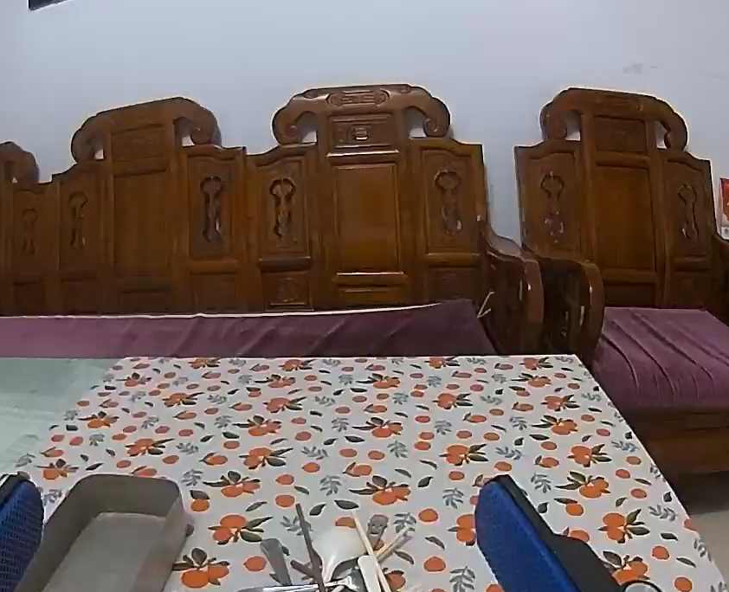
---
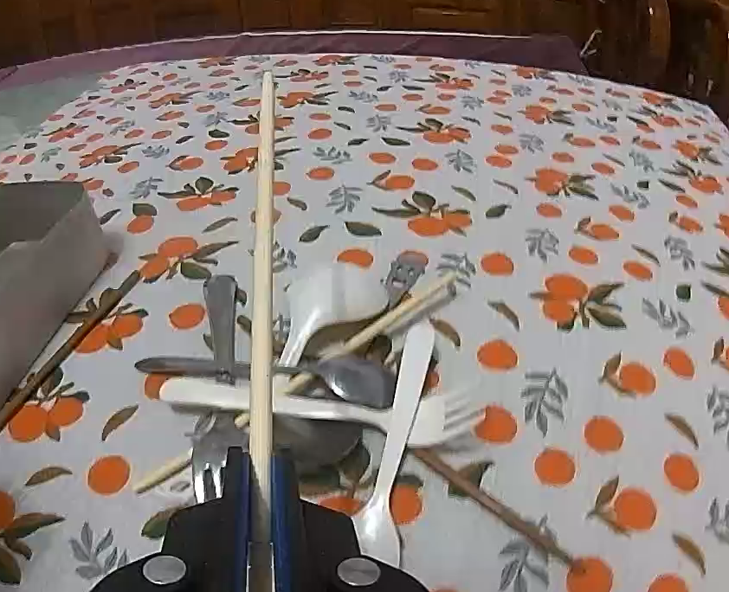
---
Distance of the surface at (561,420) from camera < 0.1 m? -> no
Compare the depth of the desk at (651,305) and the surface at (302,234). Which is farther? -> the surface at (302,234)
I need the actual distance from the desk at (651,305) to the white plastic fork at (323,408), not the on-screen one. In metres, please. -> 0.21 m
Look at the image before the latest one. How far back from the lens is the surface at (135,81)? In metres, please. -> 1.54 m
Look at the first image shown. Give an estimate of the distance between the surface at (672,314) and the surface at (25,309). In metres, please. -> 2.12 m
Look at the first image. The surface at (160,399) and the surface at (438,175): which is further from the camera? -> the surface at (438,175)
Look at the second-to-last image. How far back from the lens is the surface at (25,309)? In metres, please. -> 1.61 m
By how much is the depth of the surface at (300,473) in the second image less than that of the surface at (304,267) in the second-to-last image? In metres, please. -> 1.34 m
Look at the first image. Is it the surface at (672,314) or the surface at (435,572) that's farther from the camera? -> the surface at (672,314)
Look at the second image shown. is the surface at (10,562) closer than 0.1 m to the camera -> no
